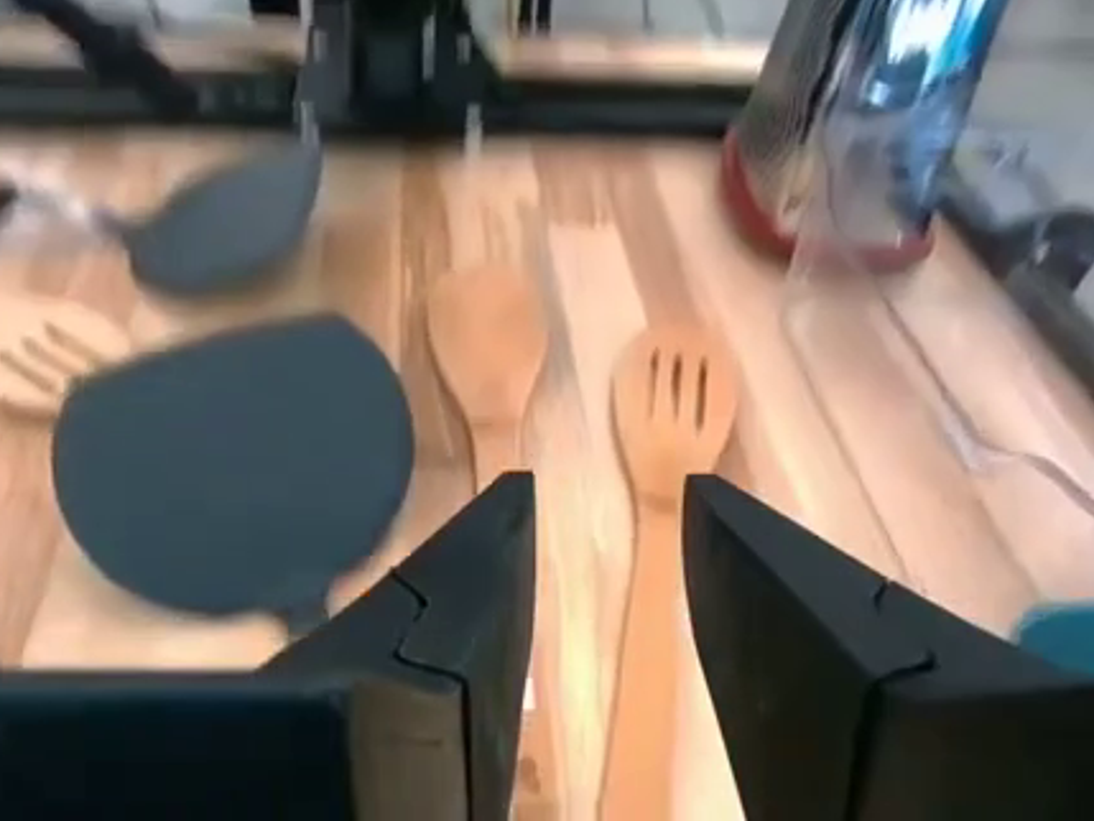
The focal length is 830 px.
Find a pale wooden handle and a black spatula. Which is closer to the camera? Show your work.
Pale wooden handle: pixel (638, 784), depth: about 27.1 cm
Black spatula: pixel (230, 442), depth: about 31.3 cm
Compare the depths: 27.1 < 31.3
Closer to the camera: pale wooden handle
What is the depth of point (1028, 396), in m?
0.431
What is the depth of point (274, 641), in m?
0.302
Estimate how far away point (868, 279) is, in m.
0.494
